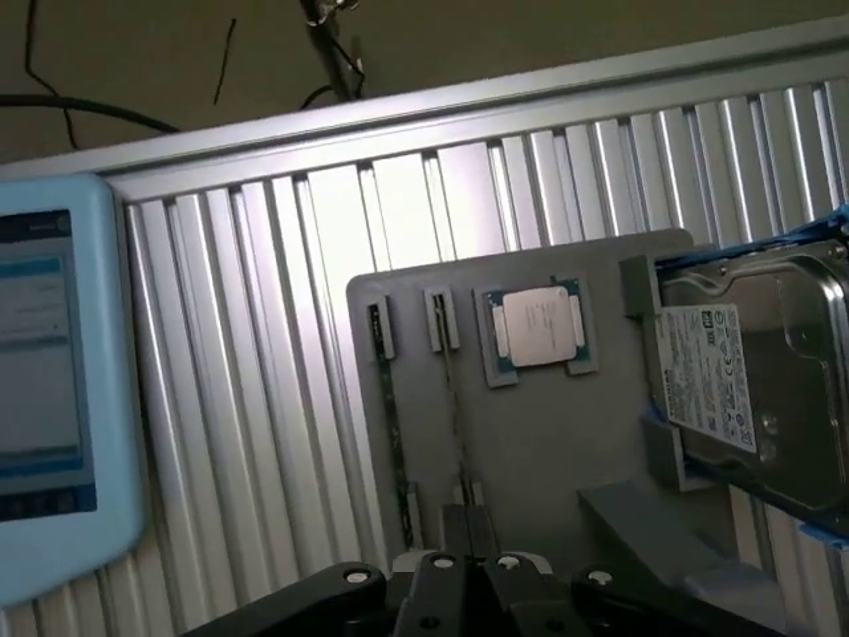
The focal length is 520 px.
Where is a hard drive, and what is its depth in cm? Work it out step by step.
Position in the image: (743, 385)
Endpoints: (752, 252), (752, 491)
Apparent span = 491 - 252 = 239 px
Actual span ≈ 10.1 cm
Distance from the camera = focal length * actual span / apparent span = 520 * 10.1 / 239 = 22.0 cm
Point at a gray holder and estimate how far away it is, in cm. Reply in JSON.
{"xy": [531, 453], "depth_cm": 30.7}
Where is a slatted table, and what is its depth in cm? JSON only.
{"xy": [293, 266], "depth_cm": 31.5}
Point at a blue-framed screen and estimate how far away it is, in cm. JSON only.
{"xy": [53, 385], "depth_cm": 28.1}
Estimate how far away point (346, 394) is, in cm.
31.5
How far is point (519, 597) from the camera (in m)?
0.09
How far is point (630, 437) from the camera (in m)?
0.31
